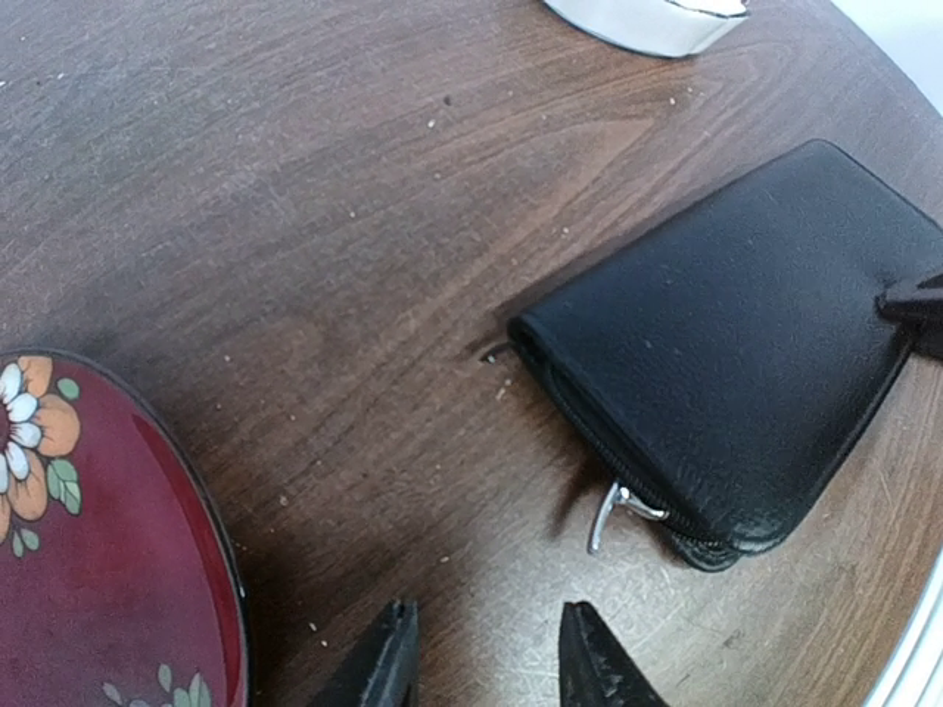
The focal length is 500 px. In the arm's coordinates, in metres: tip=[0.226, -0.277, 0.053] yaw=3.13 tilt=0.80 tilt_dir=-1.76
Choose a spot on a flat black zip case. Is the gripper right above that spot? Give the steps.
Flat black zip case: pixel (737, 355)
Going straight down, the gripper lands at: (461, 601)
Error right in the picture ≈ 0.080 m
Error up in the picture ≈ 0.071 m
Picture right, in the arm's axes = (cos(yaw), sin(yaw)) = (cos(3.13), sin(3.13)) = (-1.000, 0.012)
Picture up, in the arm's axes = (-sin(yaw), cos(yaw)) = (-0.012, -1.000)
Move = error right × picture right + error up × picture up = 0.080 × (-1.000, 0.012) + 0.071 × (-0.012, -1.000) = (-0.081, -0.070) m
Goal = tip + move = (0.226, -0.277) + (-0.081, -0.070) = (0.145, -0.347) m
Distance to move = √((-0.081)² + (-0.070)²) = 0.107 m
Lined up (within 0.02 m)? 0.107 ≥ 0.02, so no
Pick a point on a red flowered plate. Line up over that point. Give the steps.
Red flowered plate: pixel (103, 560)
Going straight down, the gripper lands at: (461, 601)
Error right in the picture ≈ -0.109 m
Error up in the picture ≈ 0.002 m
Picture right, in the arm's axes = (cos(yaw), sin(yaw)) = (cos(3.13), sin(3.13)) = (-1.000, 0.012)
Picture up, in the arm's axes = (-sin(yaw), cos(yaw)) = (-0.012, -1.000)
Move = error right × picture right + error up × picture up = -0.109 × (-1.000, 0.012) + 0.002 × (-0.012, -1.000) = (0.109, -0.003) m
Goal = tip + move = (0.226, -0.277) + (0.109, -0.003) = (0.335, -0.280) m
Distance to move = √(0.109² + (-0.003)²) = 0.109 m
Lined up before the move (within 0.02 m)? 0.109 ≥ 0.02, so no
